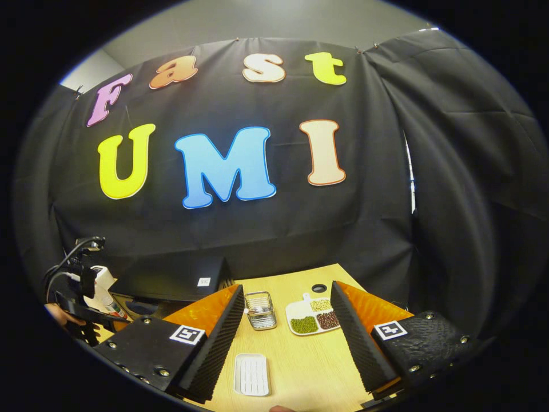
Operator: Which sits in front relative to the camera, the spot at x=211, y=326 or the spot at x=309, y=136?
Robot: The spot at x=211, y=326.
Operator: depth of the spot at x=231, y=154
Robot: 24.4 inches.
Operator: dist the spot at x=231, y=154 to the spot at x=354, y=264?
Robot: 28.6 inches.
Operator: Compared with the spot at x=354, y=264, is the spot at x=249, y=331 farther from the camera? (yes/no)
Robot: No.
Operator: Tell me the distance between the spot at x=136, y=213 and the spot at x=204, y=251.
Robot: 13.2 inches.
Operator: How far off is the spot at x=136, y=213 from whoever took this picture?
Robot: 22.8 inches.
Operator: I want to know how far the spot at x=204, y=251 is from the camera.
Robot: 25.4 inches.
